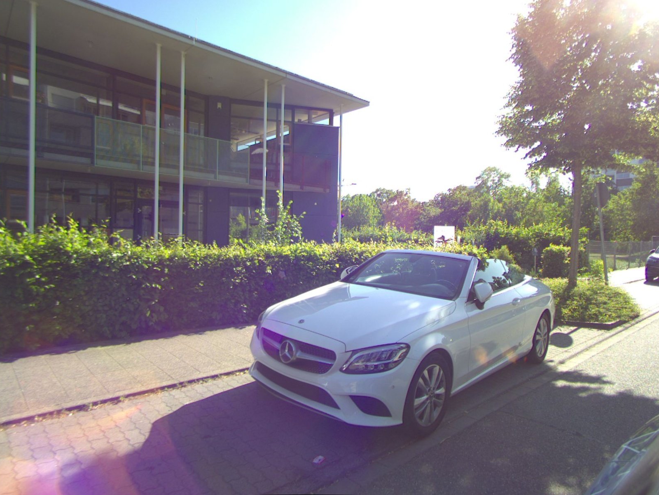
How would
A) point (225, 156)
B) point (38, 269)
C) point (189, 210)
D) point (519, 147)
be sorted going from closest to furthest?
point (38, 269) < point (519, 147) < point (225, 156) < point (189, 210)

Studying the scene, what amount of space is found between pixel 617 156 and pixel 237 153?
10.8 meters

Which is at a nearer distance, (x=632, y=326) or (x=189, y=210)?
(x=632, y=326)

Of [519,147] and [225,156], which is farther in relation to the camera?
[225,156]

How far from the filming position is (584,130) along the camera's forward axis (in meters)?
8.26

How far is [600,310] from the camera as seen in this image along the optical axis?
8.04m

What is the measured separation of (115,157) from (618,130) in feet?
39.8

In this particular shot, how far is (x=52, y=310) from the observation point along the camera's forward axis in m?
4.86

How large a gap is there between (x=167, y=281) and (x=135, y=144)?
7.78 metres

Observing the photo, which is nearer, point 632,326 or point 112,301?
point 112,301

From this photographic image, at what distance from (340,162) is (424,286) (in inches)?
483

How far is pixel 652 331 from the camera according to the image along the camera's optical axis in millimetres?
7452

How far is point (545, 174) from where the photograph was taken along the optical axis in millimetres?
9510

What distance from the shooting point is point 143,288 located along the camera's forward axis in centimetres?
556

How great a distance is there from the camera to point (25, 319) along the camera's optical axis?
462 centimetres

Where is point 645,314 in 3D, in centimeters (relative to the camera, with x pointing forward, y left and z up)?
(902, -663, -135)

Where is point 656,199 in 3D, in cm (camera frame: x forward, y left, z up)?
(3777, -2878, 405)

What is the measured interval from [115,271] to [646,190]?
47.3 meters

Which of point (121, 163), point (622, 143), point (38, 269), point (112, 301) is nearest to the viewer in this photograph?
point (38, 269)

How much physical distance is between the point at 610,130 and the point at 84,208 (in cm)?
1538

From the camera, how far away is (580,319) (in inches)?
308

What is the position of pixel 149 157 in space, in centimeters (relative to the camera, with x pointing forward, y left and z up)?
(1220, 552, 264)

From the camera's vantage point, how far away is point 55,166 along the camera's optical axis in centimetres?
1197
